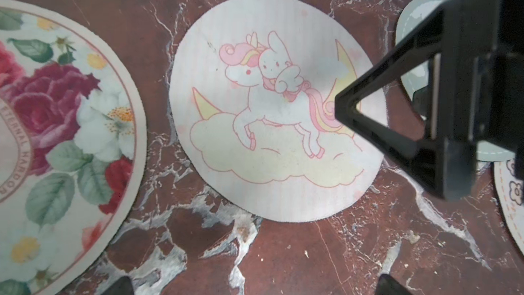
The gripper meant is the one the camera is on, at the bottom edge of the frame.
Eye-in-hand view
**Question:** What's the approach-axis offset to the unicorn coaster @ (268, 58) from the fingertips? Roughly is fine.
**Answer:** approx. 14 cm

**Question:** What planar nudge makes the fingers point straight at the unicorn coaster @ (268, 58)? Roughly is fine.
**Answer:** right 1 cm, then up 6 cm

